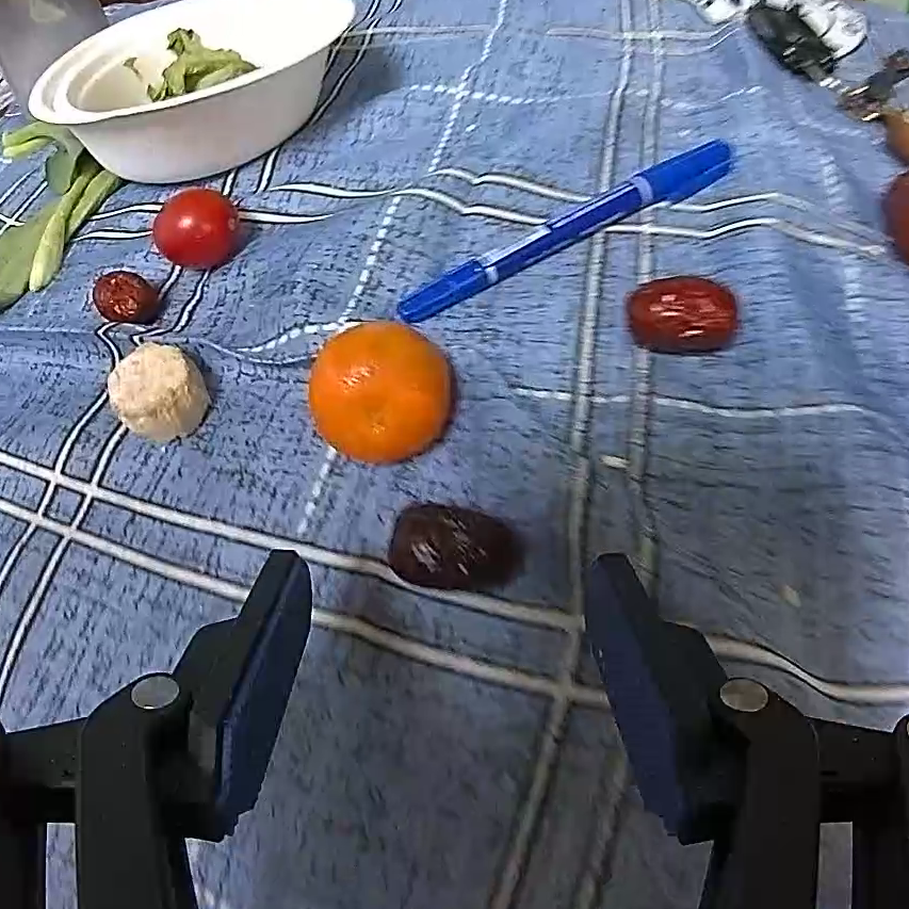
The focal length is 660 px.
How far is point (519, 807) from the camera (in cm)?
11.0
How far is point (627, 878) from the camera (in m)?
0.097
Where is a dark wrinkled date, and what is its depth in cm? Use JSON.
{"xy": [439, 547], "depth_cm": 13.3}
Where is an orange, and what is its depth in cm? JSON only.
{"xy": [379, 393], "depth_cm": 14.7}
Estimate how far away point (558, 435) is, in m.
0.159
